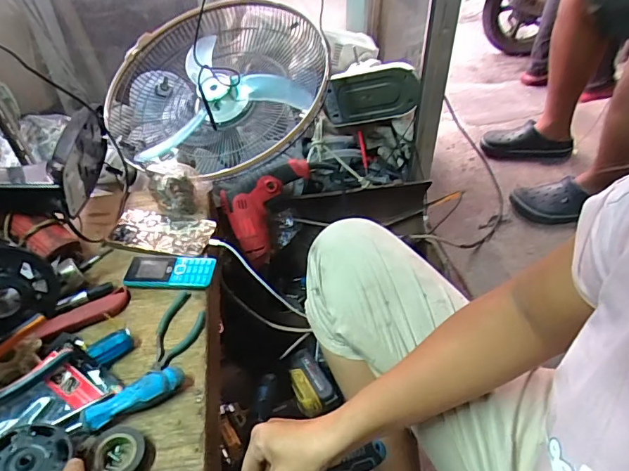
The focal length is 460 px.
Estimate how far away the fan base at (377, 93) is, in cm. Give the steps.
Edges: (324, 102), (419, 87)
Real span ≈ 19.5 cm
Apparent span = √((419 - 324)² + (102 - 87)²) = 96 px
Depth = focal length · real span / apparent span = 460 · 19.5 / 96 = 93.4 cm
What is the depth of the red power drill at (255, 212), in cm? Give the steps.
Edges: (223, 212), (310, 168)
Real span ≈ 18.7 cm
Apparent span = √((310 - 223)² + (212 - 168)²) = 97 px
Depth = focal length · real span / apparent span = 460 · 18.7 / 97 = 88.7 cm
